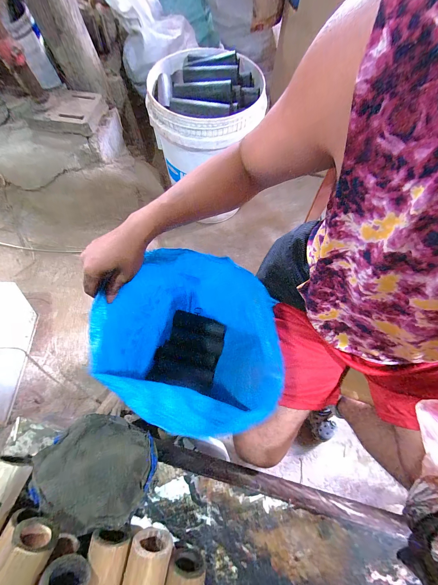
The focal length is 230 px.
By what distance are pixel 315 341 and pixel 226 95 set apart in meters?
0.799

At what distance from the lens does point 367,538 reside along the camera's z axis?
0.331 m

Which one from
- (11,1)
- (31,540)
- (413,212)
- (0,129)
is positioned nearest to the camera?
(413,212)

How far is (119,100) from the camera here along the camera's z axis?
928 millimetres

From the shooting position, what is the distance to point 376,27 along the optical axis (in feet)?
0.456

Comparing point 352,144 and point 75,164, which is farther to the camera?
point 75,164

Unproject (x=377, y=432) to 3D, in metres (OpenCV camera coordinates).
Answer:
(0.366, 0.324, 0.536)

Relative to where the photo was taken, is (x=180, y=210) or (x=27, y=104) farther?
(x=27, y=104)

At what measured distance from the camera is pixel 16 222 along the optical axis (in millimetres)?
864

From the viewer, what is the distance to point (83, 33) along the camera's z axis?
0.779m

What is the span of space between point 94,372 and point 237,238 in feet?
2.930

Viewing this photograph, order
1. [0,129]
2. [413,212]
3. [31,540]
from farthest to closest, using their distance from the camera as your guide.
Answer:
[0,129], [31,540], [413,212]

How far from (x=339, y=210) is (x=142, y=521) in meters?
0.504

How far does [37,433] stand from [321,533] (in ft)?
1.529

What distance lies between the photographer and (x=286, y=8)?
890 mm

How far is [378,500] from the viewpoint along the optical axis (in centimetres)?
77.3

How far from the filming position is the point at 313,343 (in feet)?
1.464

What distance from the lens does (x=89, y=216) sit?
3.031 ft

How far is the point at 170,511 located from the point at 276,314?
36.7 cm

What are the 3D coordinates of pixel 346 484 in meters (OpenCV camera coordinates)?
(0.436, 0.655, 0.793)

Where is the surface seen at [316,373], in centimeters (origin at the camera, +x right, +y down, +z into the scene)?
(18.6, 15.5, 44.3)

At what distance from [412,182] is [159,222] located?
29.0cm

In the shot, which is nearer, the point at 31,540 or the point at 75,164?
the point at 31,540
